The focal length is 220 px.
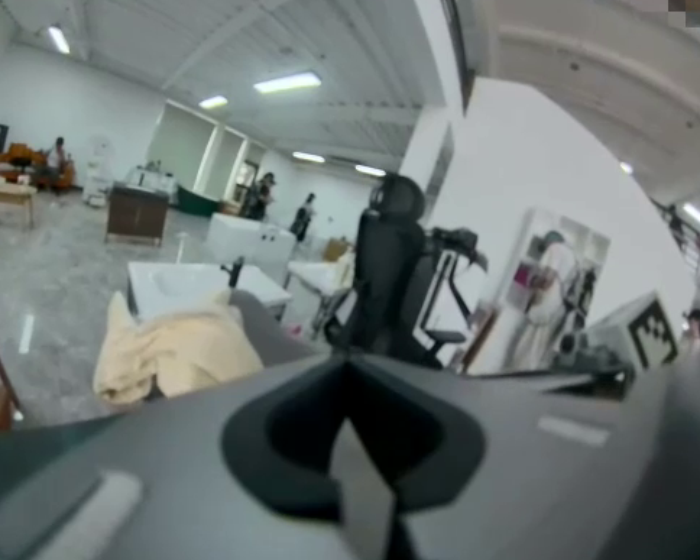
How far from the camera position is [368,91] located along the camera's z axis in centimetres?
212.8

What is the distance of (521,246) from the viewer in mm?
2119

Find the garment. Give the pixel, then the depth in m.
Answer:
(174, 353), 0.172 m

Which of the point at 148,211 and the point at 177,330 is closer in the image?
the point at 177,330

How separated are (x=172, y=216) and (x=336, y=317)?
4733 millimetres

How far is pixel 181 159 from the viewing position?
359.9cm

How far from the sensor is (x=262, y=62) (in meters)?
1.885

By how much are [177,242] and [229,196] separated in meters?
2.347

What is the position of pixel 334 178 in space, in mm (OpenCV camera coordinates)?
(-401, -2700, 5390)

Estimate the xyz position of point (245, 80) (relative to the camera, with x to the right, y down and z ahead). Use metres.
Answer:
(-1.666, -3.099, 2.357)

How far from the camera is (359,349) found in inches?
35.90

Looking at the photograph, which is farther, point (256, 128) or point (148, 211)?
point (256, 128)

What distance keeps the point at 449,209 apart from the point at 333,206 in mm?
3601

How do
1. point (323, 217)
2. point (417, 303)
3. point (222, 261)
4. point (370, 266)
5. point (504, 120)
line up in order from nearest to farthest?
point (370, 266)
point (417, 303)
point (504, 120)
point (222, 261)
point (323, 217)

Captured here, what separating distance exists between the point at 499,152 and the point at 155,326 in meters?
3.311

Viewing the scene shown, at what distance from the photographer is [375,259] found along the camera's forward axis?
94.9 centimetres

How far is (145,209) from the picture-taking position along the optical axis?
6.641ft

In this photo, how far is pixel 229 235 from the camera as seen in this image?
291.7 cm
